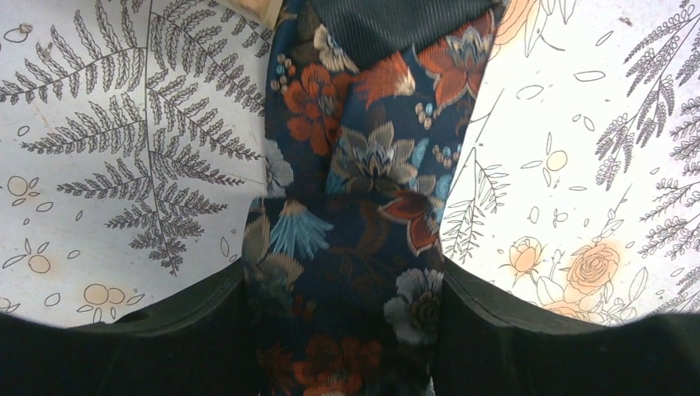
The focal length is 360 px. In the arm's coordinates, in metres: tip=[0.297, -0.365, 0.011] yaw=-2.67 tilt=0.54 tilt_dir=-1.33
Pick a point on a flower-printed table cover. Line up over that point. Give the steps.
Flower-printed table cover: pixel (572, 219)
Spot straight below the gripper: (346, 246)
Offset right in the picture ~ 0.105 m
Offset up in the picture ~ 0.006 m
Picture right, in the arm's axes = (cos(yaw), sin(yaw)) = (cos(-2.67), sin(-2.67)) = (-0.891, -0.454)
Picture up, in the arm's axes = (-sin(yaw), cos(yaw)) = (0.454, -0.891)
Move = offset right * picture right + offset up * picture up = 0.105 * (-0.891, -0.454) + 0.006 * (0.454, -0.891) = (-0.091, -0.053) m
Target = tip + move = (0.297, -0.365) + (-0.091, -0.053) = (0.206, -0.418) m
Length of the move = sqrt((-0.091)**2 + (-0.053)**2) = 0.105 m
Lined up to begin with (within 0.02 m)? 0.105 >= 0.02, so no
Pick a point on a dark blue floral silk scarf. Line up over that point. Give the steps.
Dark blue floral silk scarf: pixel (366, 127)
Spot straight below the gripper: (346, 246)
Offset right in the picture ~ 0.005 m
Offset up in the picture ~ 0.051 m
Picture right, in the arm's axes = (cos(yaw), sin(yaw)) = (cos(-2.67), sin(-2.67)) = (-0.891, -0.454)
Picture up, in the arm's axes = (-sin(yaw), cos(yaw)) = (0.454, -0.891)
Move = offset right * picture right + offset up * picture up = 0.005 * (-0.891, -0.454) + 0.051 * (0.454, -0.891) = (0.019, -0.048) m
Target = tip + move = (0.297, -0.365) + (0.019, -0.048) = (0.316, -0.413) m
Length of the move = sqrt(0.019**2 + (-0.048)**2) = 0.052 m
Lined up to begin with (within 0.02 m)? 0.052 >= 0.02, so no
